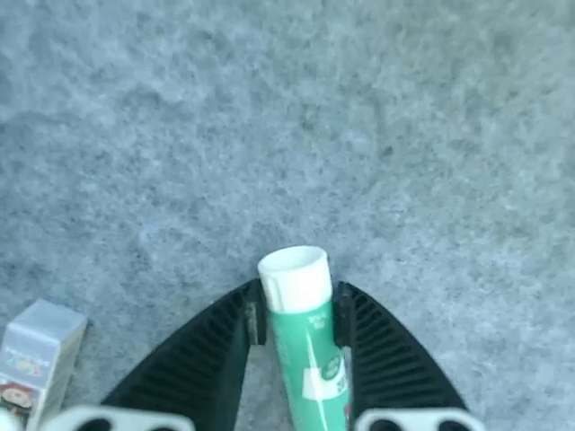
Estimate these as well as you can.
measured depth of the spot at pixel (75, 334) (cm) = 12.3
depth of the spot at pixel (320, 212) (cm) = 11.9
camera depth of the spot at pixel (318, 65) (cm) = 10.7
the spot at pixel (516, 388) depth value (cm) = 13.9
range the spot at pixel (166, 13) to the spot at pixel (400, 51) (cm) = 6.1
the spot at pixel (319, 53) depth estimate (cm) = 10.6
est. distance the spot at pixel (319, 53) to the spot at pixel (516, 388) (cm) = 12.7
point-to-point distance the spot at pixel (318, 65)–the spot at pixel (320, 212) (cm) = 4.0
